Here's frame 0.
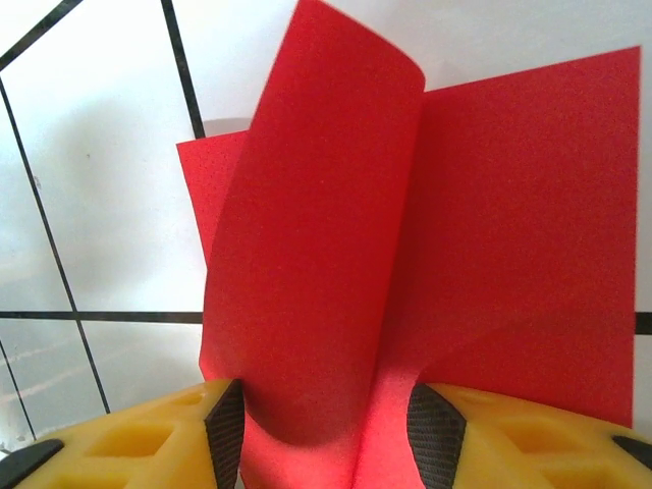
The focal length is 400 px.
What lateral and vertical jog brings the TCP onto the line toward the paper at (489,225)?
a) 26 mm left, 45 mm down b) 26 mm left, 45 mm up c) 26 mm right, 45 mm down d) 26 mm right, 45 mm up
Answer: d
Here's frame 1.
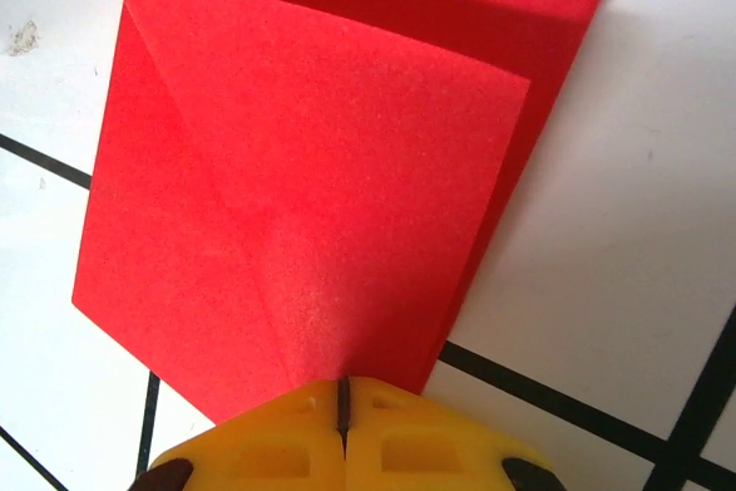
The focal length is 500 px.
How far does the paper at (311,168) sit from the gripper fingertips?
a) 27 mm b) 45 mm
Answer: b
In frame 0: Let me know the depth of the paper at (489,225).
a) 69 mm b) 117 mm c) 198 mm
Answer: a
